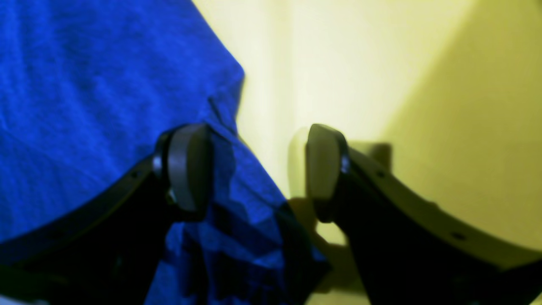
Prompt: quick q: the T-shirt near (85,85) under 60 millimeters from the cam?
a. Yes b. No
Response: b.

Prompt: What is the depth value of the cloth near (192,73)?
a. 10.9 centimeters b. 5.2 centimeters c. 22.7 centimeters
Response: a.

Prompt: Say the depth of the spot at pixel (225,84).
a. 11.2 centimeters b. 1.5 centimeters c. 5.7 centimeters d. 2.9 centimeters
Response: a.

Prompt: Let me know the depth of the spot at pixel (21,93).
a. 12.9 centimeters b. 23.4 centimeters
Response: a.

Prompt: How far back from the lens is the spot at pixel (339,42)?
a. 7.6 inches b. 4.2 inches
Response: b.

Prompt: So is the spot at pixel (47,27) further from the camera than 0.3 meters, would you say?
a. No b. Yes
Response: a.

